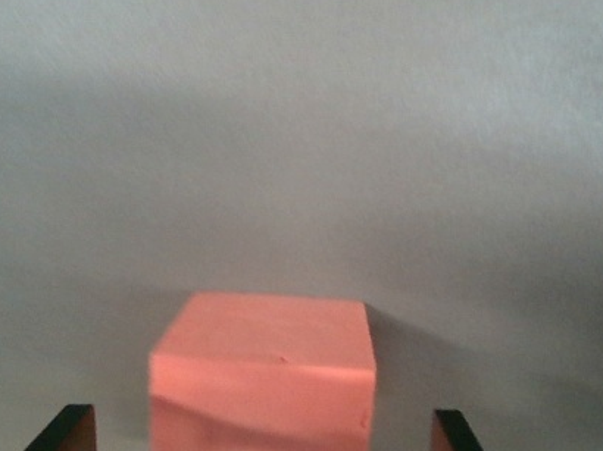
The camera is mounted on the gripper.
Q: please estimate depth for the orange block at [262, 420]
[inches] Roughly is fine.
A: Somewhere near 6 inches.
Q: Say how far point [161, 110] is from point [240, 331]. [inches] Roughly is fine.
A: They're about 3 inches apart.
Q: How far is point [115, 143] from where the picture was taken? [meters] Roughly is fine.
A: That's 0.20 meters.
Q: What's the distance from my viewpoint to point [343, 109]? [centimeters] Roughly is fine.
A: The depth is 19 centimeters.
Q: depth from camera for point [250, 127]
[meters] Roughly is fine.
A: 0.20 meters from the camera.
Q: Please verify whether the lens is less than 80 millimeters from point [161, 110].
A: no
